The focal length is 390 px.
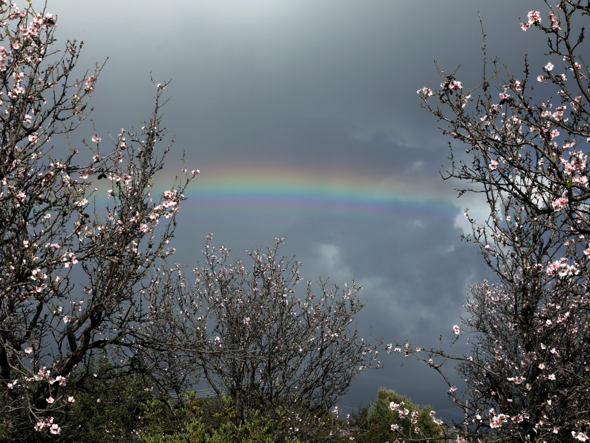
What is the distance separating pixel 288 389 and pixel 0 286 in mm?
6371

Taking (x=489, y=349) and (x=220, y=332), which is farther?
(x=489, y=349)

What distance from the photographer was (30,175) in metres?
5.63

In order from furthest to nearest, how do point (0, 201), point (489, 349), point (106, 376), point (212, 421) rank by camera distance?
point (489, 349) > point (212, 421) > point (106, 376) > point (0, 201)

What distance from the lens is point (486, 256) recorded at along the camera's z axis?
268 inches

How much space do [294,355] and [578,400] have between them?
5826 mm

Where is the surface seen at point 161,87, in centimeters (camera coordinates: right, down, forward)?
(-268, -268, 777)

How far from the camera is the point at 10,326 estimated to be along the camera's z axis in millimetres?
6014

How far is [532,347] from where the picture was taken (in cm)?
611

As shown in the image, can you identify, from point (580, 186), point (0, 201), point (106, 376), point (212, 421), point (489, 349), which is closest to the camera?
point (580, 186)

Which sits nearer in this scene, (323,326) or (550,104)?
(550,104)

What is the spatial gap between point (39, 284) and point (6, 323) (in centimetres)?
98

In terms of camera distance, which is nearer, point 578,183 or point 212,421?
point 578,183

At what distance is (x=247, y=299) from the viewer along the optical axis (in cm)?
1034

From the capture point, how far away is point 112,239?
6063 mm

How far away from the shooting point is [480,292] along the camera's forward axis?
52.1ft

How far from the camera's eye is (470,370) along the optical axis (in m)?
11.5

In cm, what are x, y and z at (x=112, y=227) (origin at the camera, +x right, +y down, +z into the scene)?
(-296, 9, 628)

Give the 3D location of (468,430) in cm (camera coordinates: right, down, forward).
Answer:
(274, 330, 631)

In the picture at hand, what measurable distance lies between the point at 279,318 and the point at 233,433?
3.82m

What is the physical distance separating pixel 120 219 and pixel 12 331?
2.41m

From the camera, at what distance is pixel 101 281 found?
22.3 feet

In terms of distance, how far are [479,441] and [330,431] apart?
16.6 ft
